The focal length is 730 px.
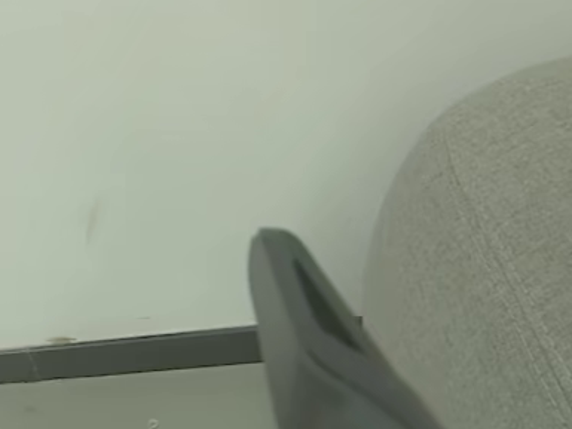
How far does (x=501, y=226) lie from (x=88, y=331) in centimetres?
45.3

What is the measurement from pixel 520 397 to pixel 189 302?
418 millimetres

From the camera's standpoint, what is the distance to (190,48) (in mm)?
508

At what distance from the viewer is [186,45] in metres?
0.506

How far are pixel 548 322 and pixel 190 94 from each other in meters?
0.315

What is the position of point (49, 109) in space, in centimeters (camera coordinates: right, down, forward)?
(-16.8, -7.9, 52.4)

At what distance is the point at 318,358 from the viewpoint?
3.73 inches

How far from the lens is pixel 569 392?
0.865 ft

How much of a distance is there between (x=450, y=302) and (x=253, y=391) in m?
0.391

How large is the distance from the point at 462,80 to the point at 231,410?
33.5cm

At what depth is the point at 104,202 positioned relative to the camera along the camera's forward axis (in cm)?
58.5

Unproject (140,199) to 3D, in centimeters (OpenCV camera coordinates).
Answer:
(-11.2, -1.2, 58.6)

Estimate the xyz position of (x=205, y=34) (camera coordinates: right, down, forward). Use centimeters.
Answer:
(-5.2, -12.1, 50.3)

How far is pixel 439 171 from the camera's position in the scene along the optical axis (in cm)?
37.7

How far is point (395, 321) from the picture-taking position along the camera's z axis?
385mm

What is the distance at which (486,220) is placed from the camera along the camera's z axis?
33.3 cm

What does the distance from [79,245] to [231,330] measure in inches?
6.52

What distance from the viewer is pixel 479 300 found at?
31.6 centimetres
